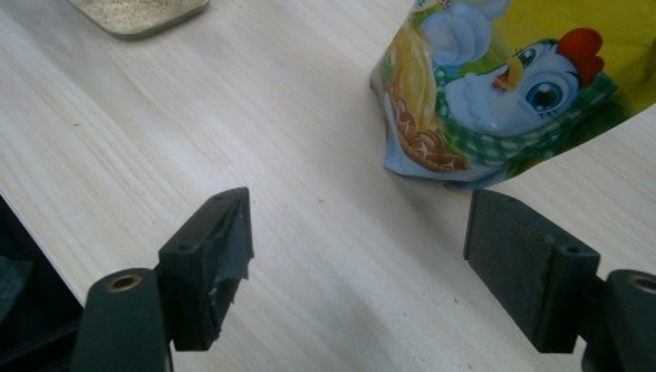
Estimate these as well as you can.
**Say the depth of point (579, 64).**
Close to 4 in.

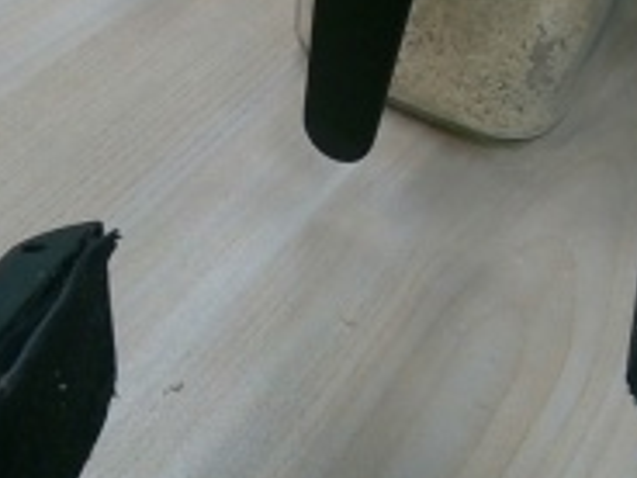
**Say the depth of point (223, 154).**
Close to 7 in.

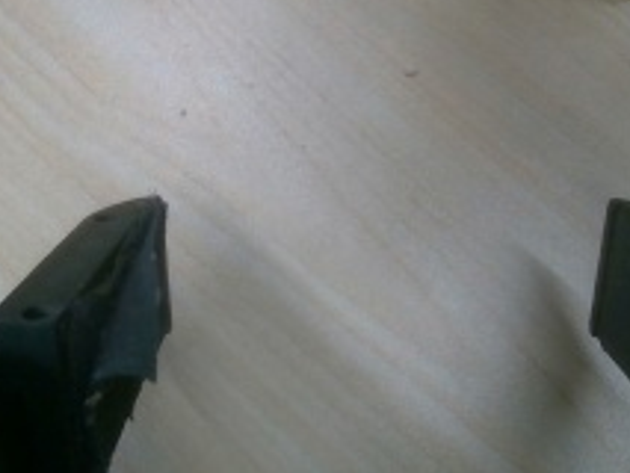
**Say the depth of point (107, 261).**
Close to 3 in.

